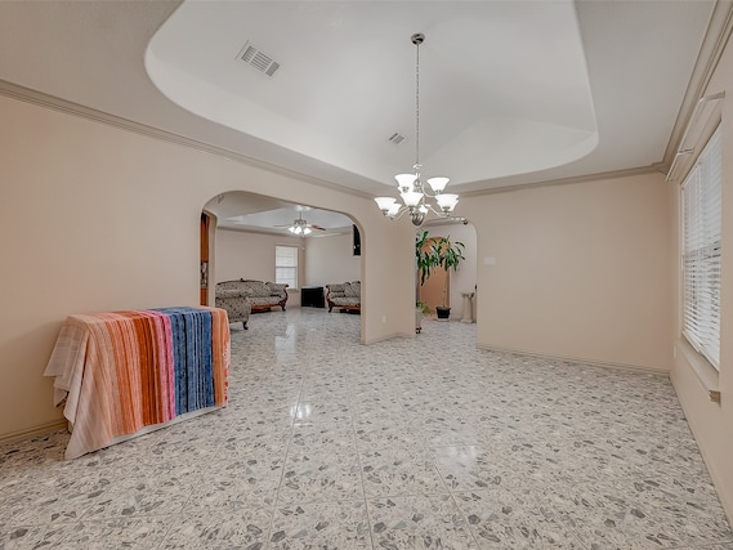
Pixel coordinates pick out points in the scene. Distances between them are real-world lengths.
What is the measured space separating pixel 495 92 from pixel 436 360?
11.0 ft

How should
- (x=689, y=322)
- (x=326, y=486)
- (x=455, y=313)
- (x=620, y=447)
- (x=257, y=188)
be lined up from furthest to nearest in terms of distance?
(x=455, y=313) > (x=257, y=188) > (x=689, y=322) > (x=620, y=447) > (x=326, y=486)

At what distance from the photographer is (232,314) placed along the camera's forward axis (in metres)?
6.92

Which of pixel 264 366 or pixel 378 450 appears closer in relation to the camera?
pixel 378 450

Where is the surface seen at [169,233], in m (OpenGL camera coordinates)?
(-1.83, 0.38, -3.14)

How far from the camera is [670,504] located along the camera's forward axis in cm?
174

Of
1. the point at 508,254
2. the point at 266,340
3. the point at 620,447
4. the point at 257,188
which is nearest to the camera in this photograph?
the point at 620,447

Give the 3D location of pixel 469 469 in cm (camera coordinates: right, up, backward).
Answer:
(63, -120, -206)

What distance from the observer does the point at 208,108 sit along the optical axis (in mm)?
2844

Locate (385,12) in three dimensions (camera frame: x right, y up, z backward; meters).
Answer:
(0.15, 2.08, -2.67)

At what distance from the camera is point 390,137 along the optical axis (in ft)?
14.3

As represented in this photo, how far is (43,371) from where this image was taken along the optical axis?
2513mm

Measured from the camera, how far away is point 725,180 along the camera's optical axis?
5.70ft

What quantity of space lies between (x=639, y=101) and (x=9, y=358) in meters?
4.88

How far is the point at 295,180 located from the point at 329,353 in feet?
8.19

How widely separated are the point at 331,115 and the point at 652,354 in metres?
4.65

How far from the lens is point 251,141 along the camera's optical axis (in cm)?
328

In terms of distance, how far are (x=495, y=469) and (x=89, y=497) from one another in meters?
2.30

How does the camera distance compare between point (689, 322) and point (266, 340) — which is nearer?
point (689, 322)

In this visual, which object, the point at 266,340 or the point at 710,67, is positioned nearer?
the point at 710,67

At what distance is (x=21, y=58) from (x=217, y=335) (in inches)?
85.5

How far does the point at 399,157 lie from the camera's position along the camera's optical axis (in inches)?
191

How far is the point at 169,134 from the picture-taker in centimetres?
307
